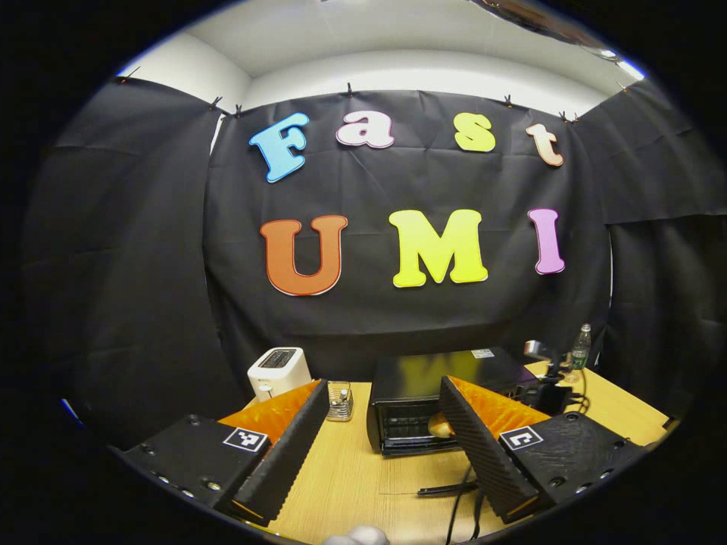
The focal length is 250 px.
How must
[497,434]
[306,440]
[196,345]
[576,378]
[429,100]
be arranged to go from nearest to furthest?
[497,434]
[306,440]
[576,378]
[196,345]
[429,100]

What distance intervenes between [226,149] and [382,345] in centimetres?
110.8

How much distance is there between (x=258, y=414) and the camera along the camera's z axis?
3.53 inches

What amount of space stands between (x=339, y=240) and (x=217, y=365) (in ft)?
2.313

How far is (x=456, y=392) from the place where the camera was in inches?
4.39

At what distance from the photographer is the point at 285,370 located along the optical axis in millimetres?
530

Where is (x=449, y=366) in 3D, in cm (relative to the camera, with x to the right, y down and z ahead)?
(18.4, 23.4, 46.5)

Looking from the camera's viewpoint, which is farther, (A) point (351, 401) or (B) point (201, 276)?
(B) point (201, 276)

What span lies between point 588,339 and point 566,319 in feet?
1.162

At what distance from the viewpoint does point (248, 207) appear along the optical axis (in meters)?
0.818

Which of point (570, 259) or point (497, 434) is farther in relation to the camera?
point (570, 259)

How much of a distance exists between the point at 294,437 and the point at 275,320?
78.3cm

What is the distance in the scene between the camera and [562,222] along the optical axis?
722 millimetres

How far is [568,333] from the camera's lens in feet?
2.399

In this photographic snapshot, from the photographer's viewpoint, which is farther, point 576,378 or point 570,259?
point 570,259

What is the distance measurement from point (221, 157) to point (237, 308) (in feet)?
2.328

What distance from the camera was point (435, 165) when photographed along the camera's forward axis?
791 mm

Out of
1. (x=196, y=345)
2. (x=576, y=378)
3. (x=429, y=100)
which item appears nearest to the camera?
(x=576, y=378)

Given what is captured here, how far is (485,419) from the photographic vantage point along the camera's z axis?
3.09 inches

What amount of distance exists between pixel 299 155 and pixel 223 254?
513 mm

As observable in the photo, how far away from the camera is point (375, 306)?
2.562 feet

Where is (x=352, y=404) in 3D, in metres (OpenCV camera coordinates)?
(-0.039, 0.405, 0.566)

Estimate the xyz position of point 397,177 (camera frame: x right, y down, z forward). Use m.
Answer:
(0.114, -0.389, 0.801)
